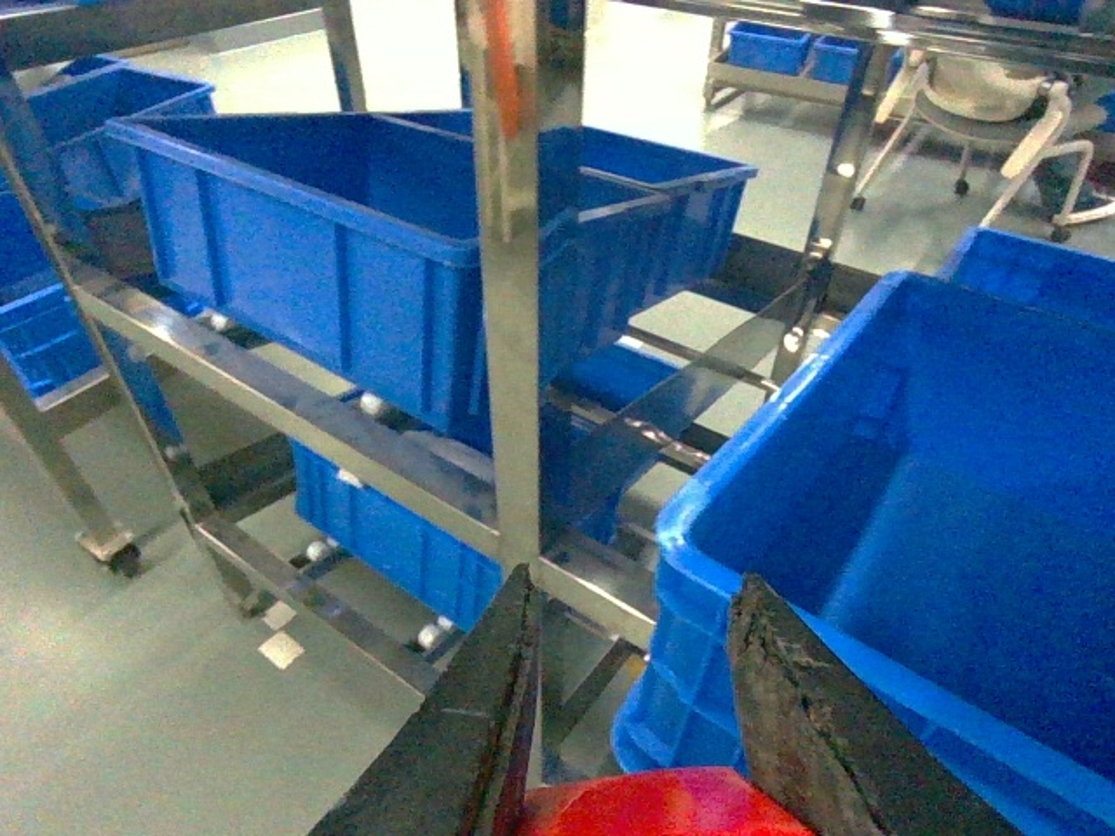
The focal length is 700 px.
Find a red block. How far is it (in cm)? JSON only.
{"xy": [671, 805], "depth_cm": 7.7}
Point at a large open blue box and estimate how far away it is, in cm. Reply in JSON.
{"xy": [906, 507], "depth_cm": 58.4}
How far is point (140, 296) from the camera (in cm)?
76.4
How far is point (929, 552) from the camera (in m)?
0.545
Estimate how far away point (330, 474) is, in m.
0.959
